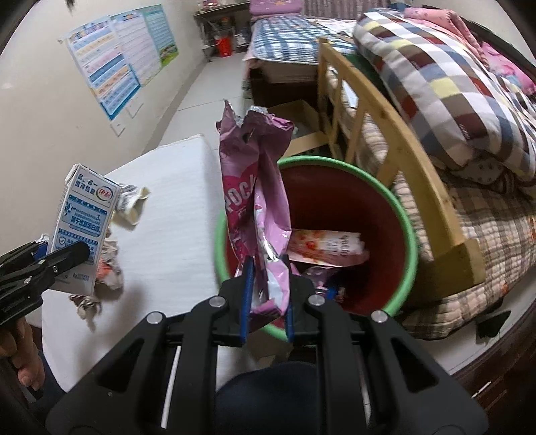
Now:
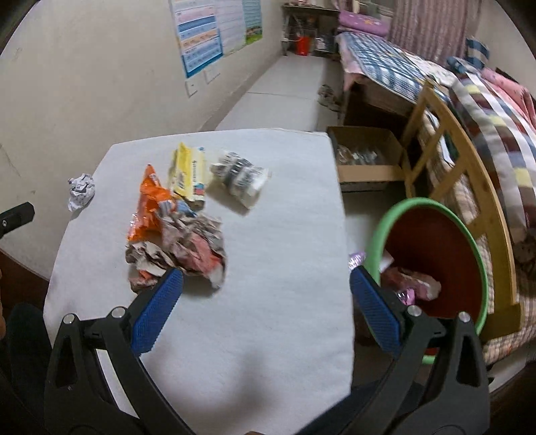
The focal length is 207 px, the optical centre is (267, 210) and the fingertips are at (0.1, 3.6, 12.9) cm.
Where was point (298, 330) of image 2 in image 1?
[175, 314]
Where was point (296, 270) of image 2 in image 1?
[168, 264]
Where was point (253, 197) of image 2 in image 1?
[132, 215]
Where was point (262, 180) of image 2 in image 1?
[134, 199]
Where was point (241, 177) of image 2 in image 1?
[121, 202]
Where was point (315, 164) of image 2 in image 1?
[185, 167]
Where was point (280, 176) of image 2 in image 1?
[159, 188]
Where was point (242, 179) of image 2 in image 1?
[121, 203]
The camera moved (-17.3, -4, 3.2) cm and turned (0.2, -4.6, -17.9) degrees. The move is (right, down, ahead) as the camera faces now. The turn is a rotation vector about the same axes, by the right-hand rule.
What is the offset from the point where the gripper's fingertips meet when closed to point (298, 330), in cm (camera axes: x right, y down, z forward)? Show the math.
Same point in image 1: (175, 314)
Lens distortion: too large to triangulate
Depth by eye ~ 20.3 cm
Right of the camera ~ 3.6 cm
Down from the camera ~ 13.6 cm
From the fingertips = (right, down, depth) - fingertips = (3.6, 13.6, 20.3) - (0.1, 3.6, 12.9) = (3.5, 10.0, 7.4) cm
Is that point where the fingertips would close? no
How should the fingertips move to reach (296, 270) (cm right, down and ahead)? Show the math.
Same point in image 1: (168, 264)
Lens distortion: too large to triangulate
Depth by eye ~ 24.4 cm
Right of the camera ~ 3.6 cm
Down from the camera ~ 7.3 cm
From the fingertips = (right, down, depth) - fingertips = (3.6, 7.3, 24.4) - (0.1, 3.6, 12.9) = (3.5, 3.7, 11.5) cm
Is that point where the fingertips would close? no
